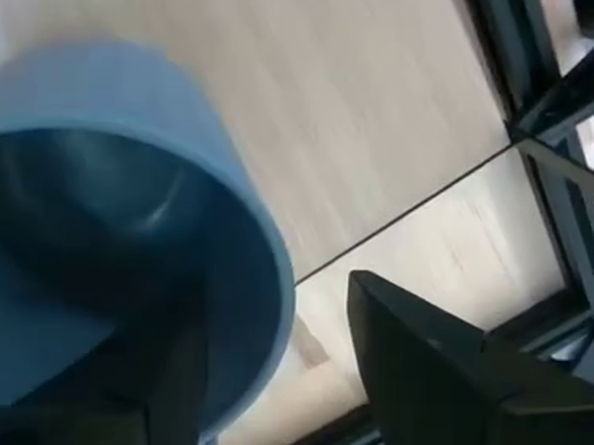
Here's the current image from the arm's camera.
(1) How far off is point 133,264 from whoever took this picture?
Solution: 0.176m
(2) If I'm looking through this camera, how far away is point 458,424?
Solution: 0.071m
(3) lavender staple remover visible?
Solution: no
